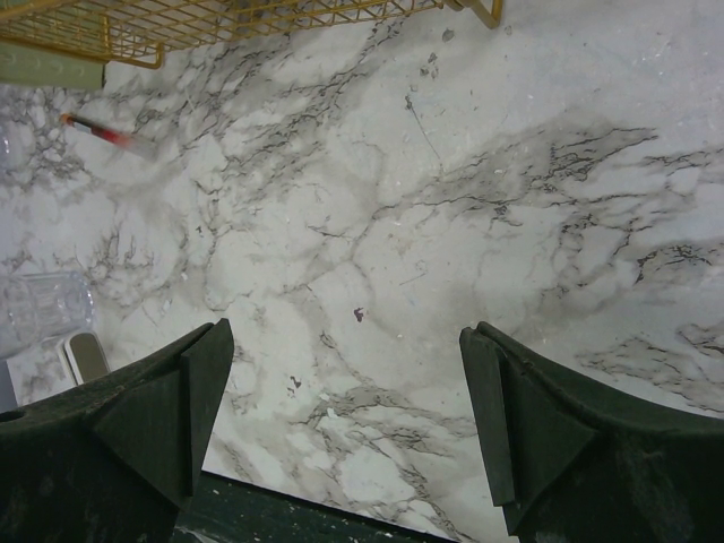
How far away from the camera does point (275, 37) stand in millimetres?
266

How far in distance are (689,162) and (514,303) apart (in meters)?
0.091

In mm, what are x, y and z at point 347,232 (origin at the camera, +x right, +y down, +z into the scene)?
(-10, -25, 263)

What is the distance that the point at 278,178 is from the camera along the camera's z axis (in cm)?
28.5

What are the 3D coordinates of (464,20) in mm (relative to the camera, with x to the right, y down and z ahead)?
(46, -118, 204)

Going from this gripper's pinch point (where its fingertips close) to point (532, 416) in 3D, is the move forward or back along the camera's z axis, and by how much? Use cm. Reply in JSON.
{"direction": "back", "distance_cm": 5.6}

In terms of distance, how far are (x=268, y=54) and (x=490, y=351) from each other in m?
0.237

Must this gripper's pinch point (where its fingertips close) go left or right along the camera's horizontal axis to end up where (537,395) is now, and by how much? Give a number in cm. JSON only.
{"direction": "right", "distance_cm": 4.1}

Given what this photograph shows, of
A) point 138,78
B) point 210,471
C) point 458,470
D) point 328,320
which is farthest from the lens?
point 210,471

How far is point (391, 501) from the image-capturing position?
0.925ft

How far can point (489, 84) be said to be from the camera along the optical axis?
0.203 m

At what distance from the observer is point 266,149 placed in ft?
0.942

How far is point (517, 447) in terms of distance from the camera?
10.2 cm

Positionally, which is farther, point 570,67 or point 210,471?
point 210,471

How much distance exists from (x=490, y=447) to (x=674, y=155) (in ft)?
0.445

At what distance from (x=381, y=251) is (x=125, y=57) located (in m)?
0.209

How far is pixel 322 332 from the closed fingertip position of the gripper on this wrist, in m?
0.142

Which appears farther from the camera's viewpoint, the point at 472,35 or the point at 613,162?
the point at 472,35

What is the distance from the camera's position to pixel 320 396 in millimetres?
300

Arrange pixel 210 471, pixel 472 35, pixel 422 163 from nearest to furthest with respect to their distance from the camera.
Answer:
1. pixel 472 35
2. pixel 422 163
3. pixel 210 471

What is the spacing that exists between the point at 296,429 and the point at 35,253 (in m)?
0.418

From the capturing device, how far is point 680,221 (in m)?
0.172

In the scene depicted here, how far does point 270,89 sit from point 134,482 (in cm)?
24.6

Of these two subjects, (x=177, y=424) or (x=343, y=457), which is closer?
(x=177, y=424)

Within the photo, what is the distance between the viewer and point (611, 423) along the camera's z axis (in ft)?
0.218

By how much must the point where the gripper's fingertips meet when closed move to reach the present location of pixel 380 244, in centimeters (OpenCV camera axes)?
(1.4, -3.6, 10.3)

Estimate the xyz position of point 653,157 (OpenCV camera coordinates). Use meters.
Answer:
(0.114, -0.046, 0.174)
